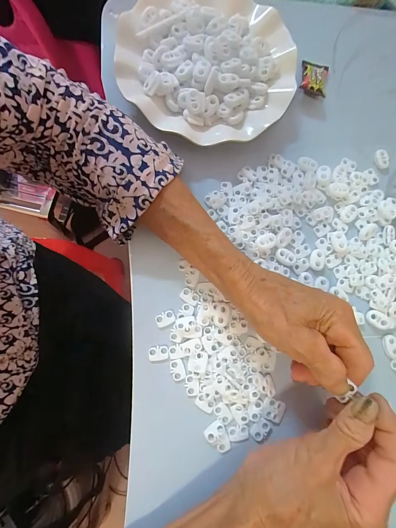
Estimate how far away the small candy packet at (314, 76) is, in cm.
30.7
